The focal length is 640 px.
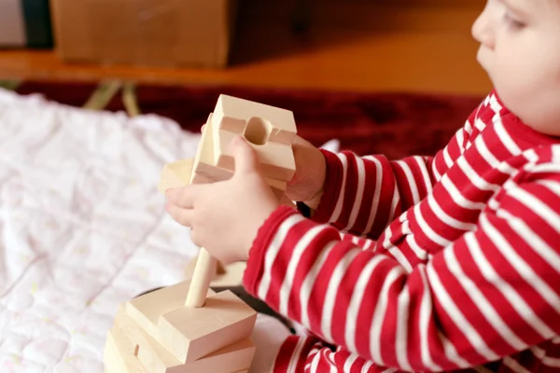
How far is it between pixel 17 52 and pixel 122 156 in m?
0.74

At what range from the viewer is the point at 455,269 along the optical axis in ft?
1.42

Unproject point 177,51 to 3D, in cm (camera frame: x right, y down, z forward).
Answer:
(-25, -33, 154)

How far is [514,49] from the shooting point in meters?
0.44

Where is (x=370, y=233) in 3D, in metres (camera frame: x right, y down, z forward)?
(0.09, 0.05, 0.66)

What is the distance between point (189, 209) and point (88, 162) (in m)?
0.55

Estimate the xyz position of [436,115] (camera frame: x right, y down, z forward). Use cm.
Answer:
(34, -15, 138)

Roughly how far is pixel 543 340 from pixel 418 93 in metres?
1.10

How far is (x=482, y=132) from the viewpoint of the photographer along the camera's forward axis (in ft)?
1.74

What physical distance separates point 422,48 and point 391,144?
721 millimetres

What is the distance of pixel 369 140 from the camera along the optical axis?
1.22 metres

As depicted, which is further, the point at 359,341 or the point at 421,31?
the point at 421,31

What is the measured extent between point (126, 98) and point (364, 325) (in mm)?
1003

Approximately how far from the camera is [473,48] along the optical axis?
1.85m

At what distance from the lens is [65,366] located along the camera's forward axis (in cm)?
66

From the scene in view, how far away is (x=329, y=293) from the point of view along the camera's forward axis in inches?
17.4

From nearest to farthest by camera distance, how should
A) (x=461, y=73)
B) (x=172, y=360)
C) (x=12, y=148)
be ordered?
(x=172, y=360)
(x=12, y=148)
(x=461, y=73)

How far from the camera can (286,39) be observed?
179 centimetres

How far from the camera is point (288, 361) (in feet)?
1.95

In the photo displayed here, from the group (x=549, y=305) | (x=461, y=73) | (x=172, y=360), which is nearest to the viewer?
(x=549, y=305)

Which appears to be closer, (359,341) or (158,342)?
(359,341)

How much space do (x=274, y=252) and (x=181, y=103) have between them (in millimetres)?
914
